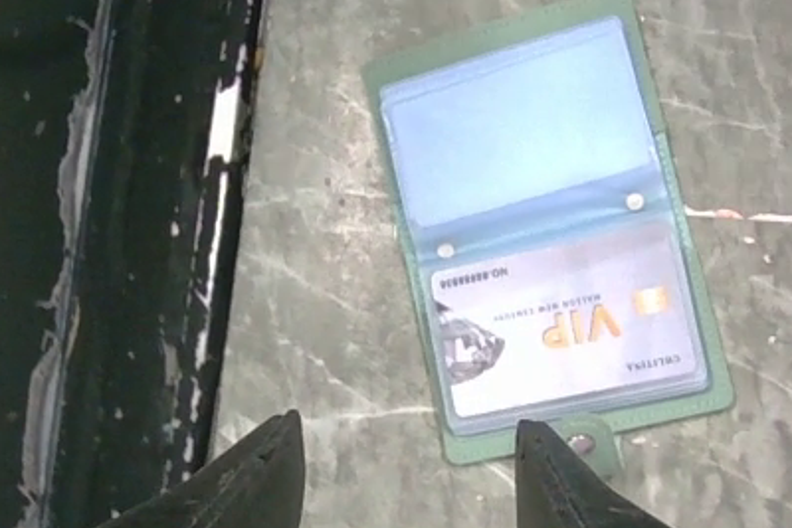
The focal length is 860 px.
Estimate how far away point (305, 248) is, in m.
0.339
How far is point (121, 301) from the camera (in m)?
0.351
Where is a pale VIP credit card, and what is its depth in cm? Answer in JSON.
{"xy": [571, 315], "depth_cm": 30.6}
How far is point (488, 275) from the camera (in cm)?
31.2
